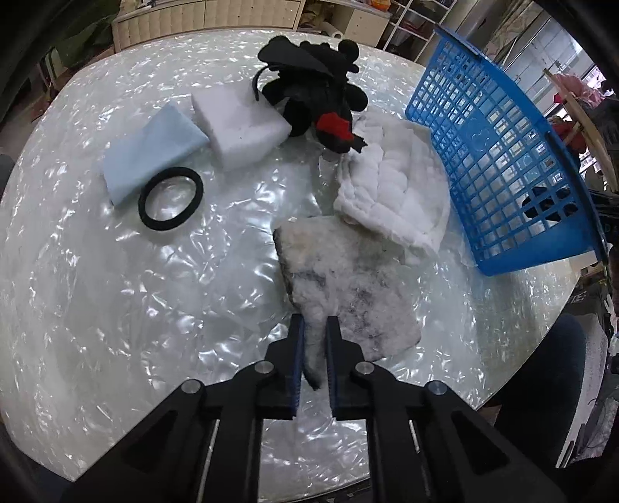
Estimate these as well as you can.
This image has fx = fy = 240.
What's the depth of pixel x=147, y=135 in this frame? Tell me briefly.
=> Looks like 12.5 cm.
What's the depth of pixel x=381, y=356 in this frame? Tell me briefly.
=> Looks like 11.3 cm.
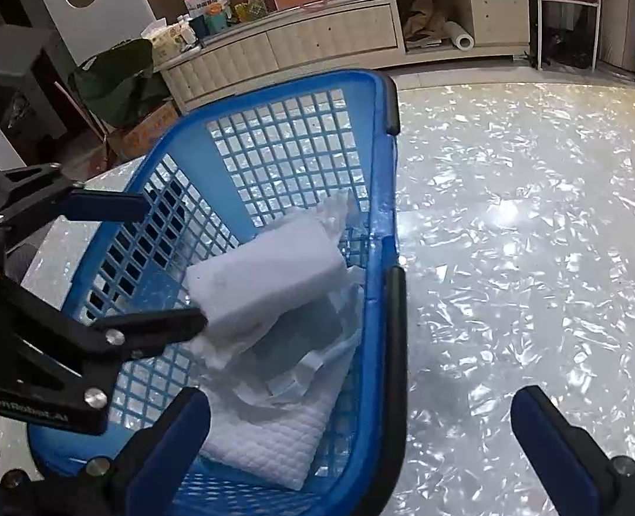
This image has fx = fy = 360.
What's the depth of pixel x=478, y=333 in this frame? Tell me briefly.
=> Looks like 21.6 cm.
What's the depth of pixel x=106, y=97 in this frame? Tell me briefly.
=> Looks like 120.9 cm.
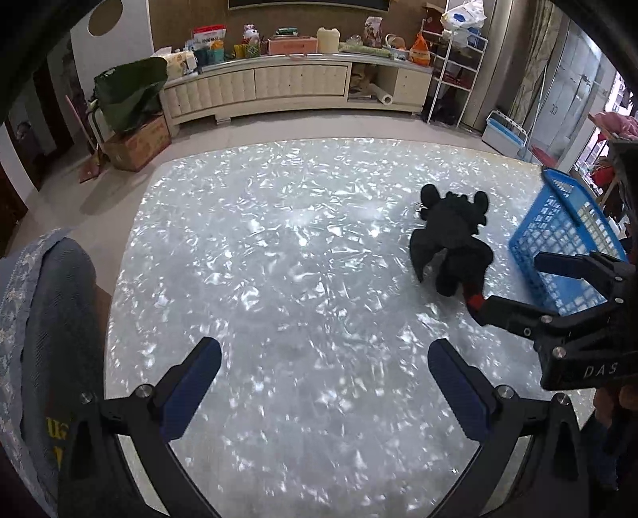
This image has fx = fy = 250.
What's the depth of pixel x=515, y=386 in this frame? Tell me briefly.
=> Looks like 18.0 cm.
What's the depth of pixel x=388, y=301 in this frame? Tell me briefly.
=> Looks like 23.0 cm.
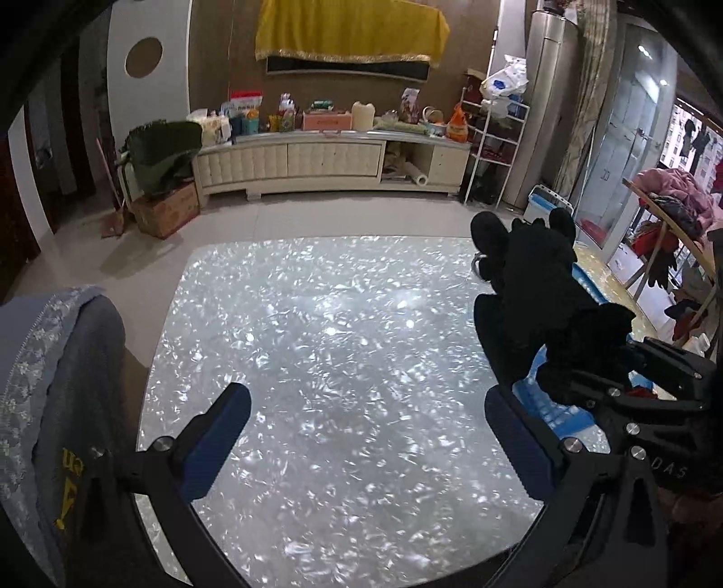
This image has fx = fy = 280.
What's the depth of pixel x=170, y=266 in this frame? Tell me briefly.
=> Looks like 105.3 cm.
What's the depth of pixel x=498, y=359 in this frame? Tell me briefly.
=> Looks like 15.7 cm.
